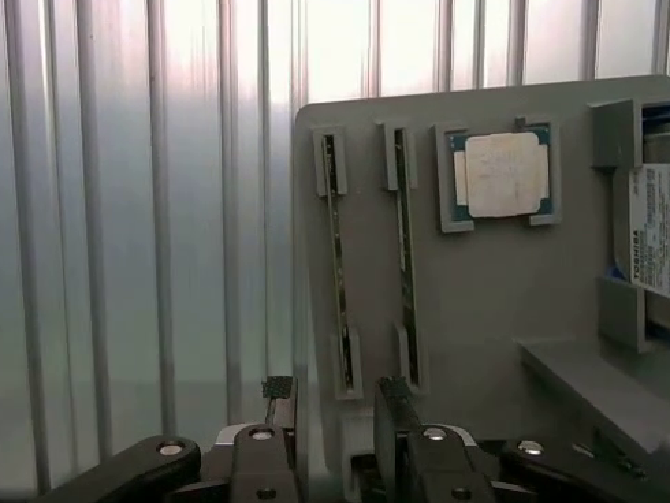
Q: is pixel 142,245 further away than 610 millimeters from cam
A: No
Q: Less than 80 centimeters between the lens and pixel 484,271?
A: Yes
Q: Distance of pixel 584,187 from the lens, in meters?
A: Estimated at 0.300 meters.
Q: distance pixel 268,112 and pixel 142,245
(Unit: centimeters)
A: Estimated: 10.5 centimeters.
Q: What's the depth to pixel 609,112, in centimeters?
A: Maybe 27.8 centimeters.
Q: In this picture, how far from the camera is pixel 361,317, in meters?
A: That's 0.303 meters.
